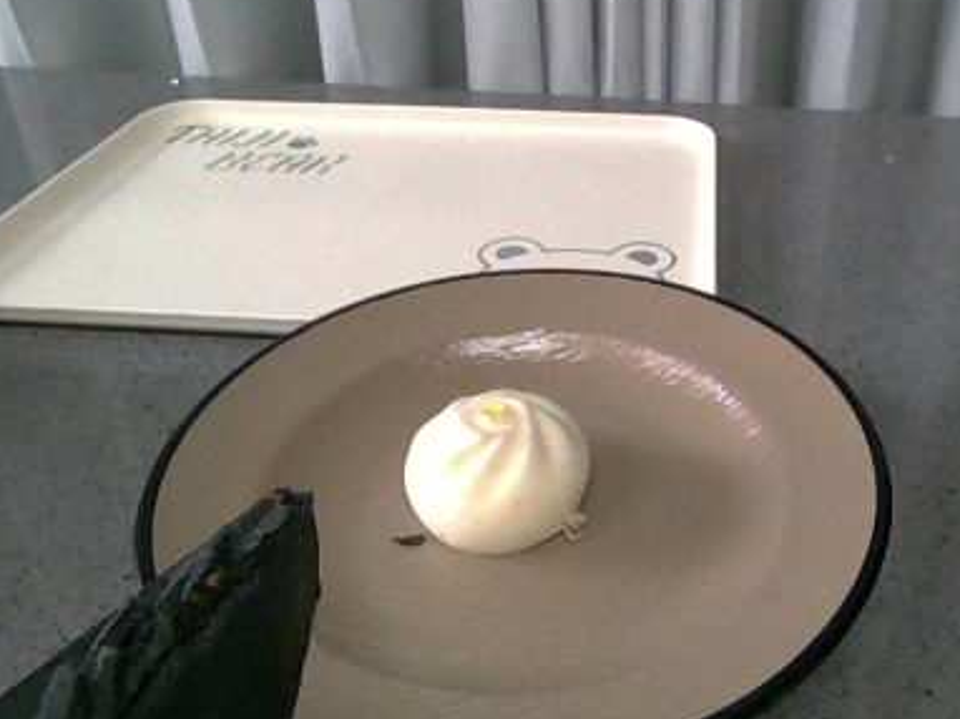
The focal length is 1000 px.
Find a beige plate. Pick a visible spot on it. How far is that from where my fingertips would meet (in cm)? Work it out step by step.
Where the fingertips would meet: at (699, 521), depth ≈ 10.0 cm
Beige plate: at (574, 659), depth ≈ 28.3 cm
Ahead = object depth - fingertip depth = 28.3 - 10.0 = 18.3 cm
Right of the fingertips ≈ -2.1 cm
Down from the fingertips ≈ 8.0 cm
Distance = sqrt(ahead^2 + right^2 + down^2) = sqrt(18.3^2 + (-2.1)^2 + 8.0^2) = 20.1 cm
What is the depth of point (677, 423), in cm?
35.9
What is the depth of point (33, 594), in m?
0.322
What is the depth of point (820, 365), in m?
0.348
